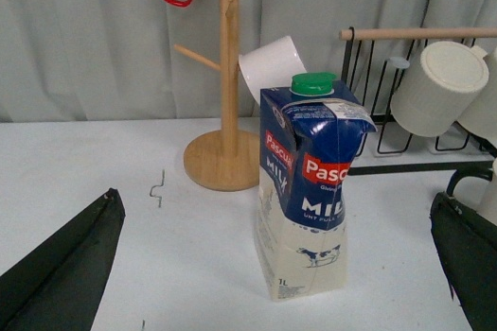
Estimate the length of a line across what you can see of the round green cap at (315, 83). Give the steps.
Real size ≈ 2.9 cm
Edge pixels: (292, 83), (331, 83)
Size in pixels = 331 - 292 = 39 px
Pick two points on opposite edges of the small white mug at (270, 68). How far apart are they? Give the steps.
Real size ≈ 6.5 cm
Edge pixels: (245, 81), (298, 56)
Size in pixels = √((298 - 245)² + (81 - 56)²) = 59 px
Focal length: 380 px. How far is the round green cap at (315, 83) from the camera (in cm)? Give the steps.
Depth = focal length × real size / size in pixels = 380 × 2.9 / 39 = 28.3 cm
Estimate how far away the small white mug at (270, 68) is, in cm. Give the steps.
Depth = focal length × real size / size in pixels = 380 × 6.5 / 59 = 41.9 cm
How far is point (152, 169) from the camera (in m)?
0.508
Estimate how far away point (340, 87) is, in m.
0.289
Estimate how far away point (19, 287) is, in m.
0.066
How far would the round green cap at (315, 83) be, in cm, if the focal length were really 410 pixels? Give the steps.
Depth = focal length × real size / size in pixels = 410 × 2.9 / 39 = 30.5 cm
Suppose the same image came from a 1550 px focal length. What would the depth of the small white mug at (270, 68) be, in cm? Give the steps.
Depth = focal length × real size / size in pixels = 1550 × 6.5 / 59 = 170.8 cm
